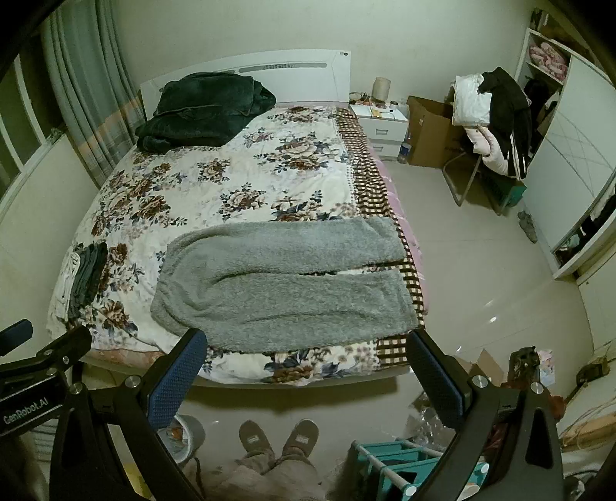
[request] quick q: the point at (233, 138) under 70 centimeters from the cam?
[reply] no
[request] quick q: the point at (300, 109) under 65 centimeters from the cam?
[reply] no
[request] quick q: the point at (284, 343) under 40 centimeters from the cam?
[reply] no
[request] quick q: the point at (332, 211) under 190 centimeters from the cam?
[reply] yes
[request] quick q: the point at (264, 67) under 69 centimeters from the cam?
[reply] no
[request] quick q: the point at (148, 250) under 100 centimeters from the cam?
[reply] yes
